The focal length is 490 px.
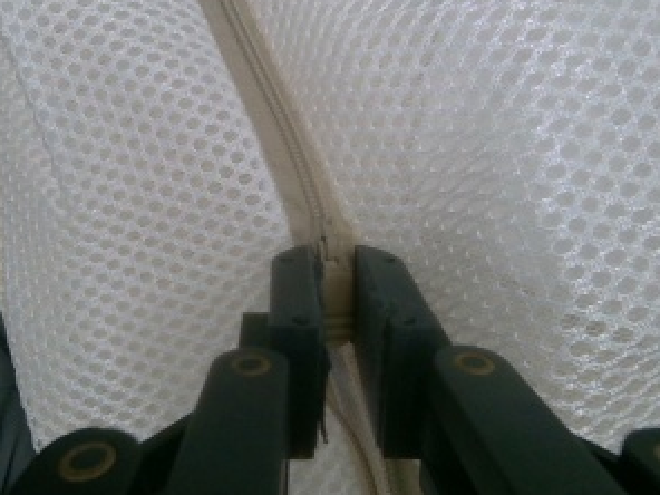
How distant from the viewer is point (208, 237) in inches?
3.66

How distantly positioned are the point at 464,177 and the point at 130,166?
0.065 metres

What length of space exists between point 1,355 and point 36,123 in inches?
5.57

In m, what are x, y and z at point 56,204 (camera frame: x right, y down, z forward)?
(-0.055, -0.009, 0.093)

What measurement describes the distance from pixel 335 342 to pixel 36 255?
64 mm

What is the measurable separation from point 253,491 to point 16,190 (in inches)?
3.36

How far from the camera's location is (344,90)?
3.94 inches

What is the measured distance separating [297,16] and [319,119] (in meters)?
0.027

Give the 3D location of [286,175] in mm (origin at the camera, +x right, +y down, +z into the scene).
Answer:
(-9, -14, 97)

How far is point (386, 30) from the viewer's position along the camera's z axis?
98 mm

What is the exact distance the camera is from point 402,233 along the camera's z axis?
3.89 inches

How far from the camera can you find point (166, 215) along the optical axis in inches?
3.65

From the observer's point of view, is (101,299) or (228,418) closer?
(228,418)

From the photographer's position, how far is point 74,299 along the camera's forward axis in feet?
0.304

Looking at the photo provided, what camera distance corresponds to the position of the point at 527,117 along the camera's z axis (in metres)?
0.091

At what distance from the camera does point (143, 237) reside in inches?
3.62

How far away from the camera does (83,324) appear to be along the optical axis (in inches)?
3.63

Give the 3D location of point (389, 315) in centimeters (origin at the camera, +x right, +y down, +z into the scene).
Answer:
(0.9, 1.1, 7.6)

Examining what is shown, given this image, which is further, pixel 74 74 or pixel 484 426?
pixel 74 74

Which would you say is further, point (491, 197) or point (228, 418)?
point (491, 197)
